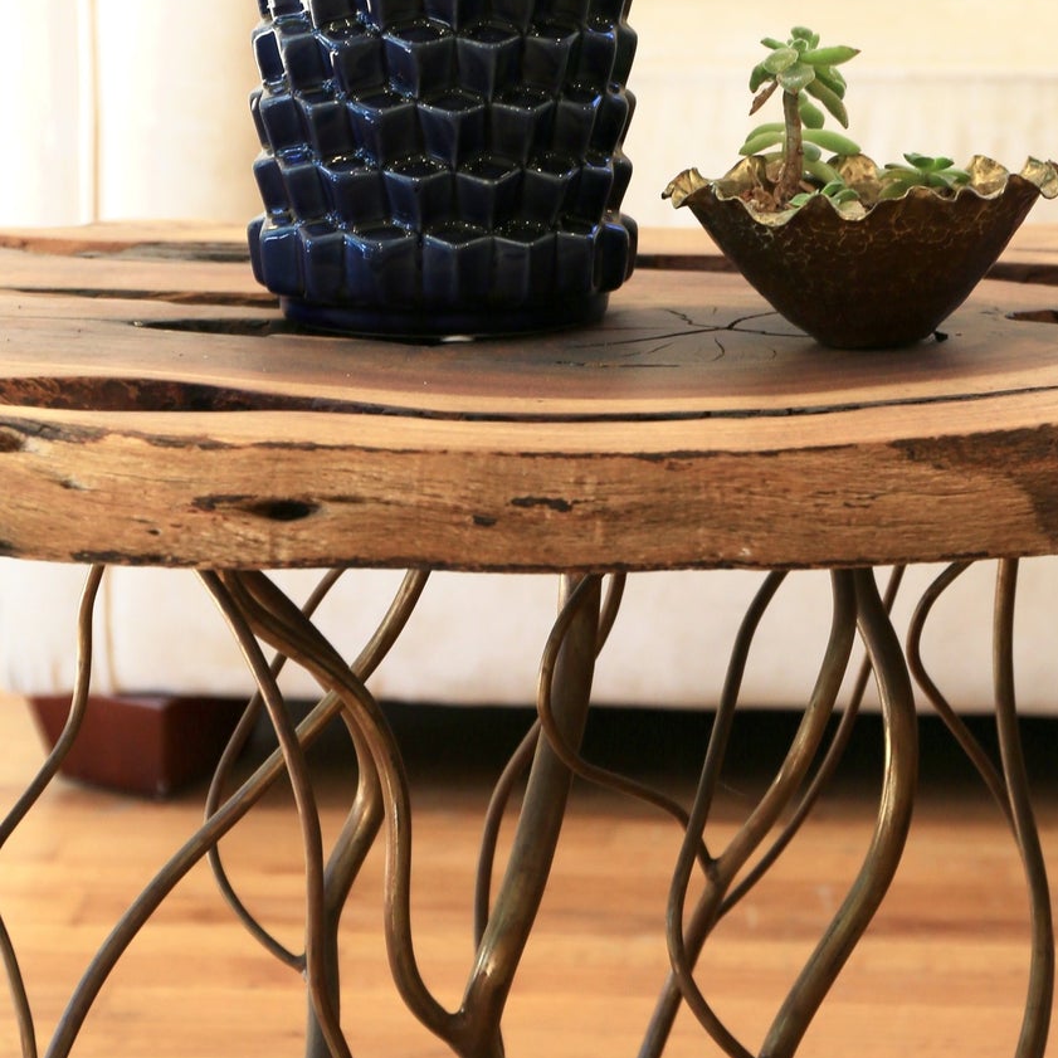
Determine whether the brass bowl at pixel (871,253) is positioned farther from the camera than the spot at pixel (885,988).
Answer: nope
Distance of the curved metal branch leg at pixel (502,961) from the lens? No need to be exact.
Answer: It's roughly 1.5 m from the lens.
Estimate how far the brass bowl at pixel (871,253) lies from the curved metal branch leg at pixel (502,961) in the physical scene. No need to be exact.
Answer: That's roughly 0.3 m.
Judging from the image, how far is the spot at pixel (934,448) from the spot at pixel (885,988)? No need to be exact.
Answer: approx 0.9 m
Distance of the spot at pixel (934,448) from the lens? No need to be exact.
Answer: It's about 1.3 m away.
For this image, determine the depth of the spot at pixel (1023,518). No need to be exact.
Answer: Somewhere near 1.3 m.
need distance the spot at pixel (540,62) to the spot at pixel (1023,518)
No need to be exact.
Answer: Looks like 0.3 m.
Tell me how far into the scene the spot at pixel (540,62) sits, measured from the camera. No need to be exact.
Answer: Maybe 1.5 m.
